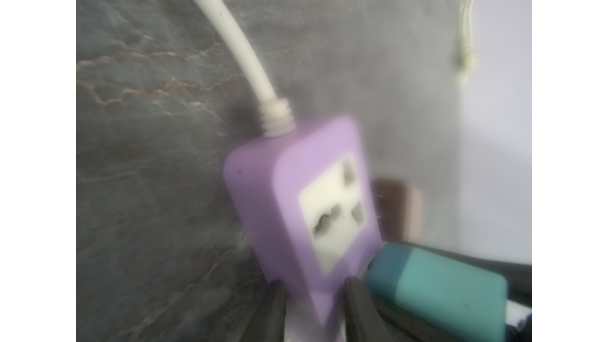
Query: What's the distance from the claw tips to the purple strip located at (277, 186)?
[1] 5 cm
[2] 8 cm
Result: [1] 5 cm
